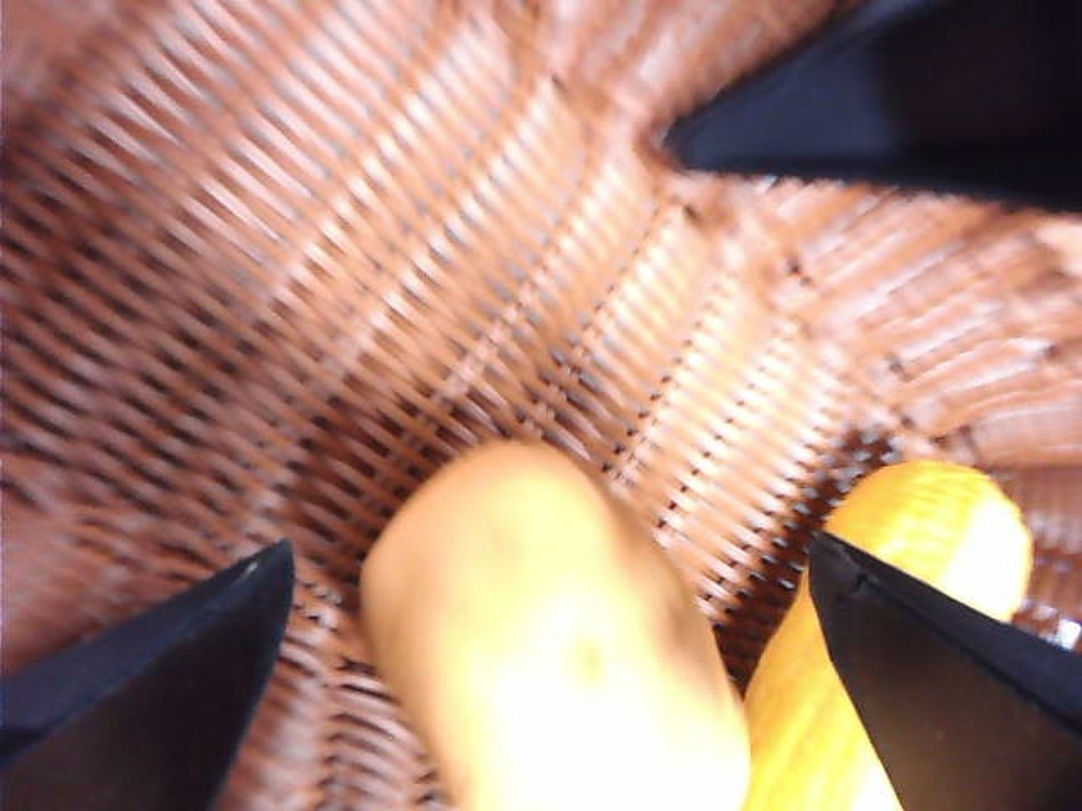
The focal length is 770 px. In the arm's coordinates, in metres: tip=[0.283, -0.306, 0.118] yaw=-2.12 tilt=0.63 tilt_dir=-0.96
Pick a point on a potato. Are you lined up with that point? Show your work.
Potato: pixel (541, 642)
Going straight down, the gripper lands at: (541, 562)
Error right in the picture ~ 0.000 m
Error up in the picture ~ -0.013 m
Picture right, in the arm's axes = (cos(yaw), sin(yaw)) = (cos(-2.12), sin(-2.12)) = (-0.522, -0.853)
Picture up, in the arm's axes = (-sin(yaw), cos(yaw)) = (0.853, -0.522)
Move = error right * picture right + error up * picture up = 0.000 * (-0.522, -0.853) + (-0.013) * (0.853, -0.522) = (-0.011, 0.007) m
Target = tip + move = (0.283, -0.306) + (-0.011, 0.007) = (0.272, -0.299) m
Distance to move = sqrt((-0.011)**2 + 0.007**2) = 0.013 m
Lined up (within 0.02 m)? 0.013 < 0.02, so yes
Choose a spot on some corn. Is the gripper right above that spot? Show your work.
Corn: pixel (913, 541)
Going straight down, the gripper lands at: (541, 562)
Error right in the picture ~ 0.097 m
Error up in the picture ~ 0.006 m
Picture right, in the arm's axes = (cos(yaw), sin(yaw)) = (cos(-2.12), sin(-2.12)) = (-0.522, -0.853)
Picture up, in the arm's axes = (-sin(yaw), cos(yaw)) = (0.853, -0.522)
Move = error right * picture right + error up * picture up = 0.097 * (-0.522, -0.853) + 0.006 * (0.853, -0.522) = (-0.046, -0.086) m
Target = tip + move = (0.283, -0.306) + (-0.046, -0.086) = (0.237, -0.392) m
Distance to move = sqrt((-0.046)**2 + (-0.086)**2) = 0.098 m
Lined up (within 0.02 m)? 0.098 >= 0.02, so no
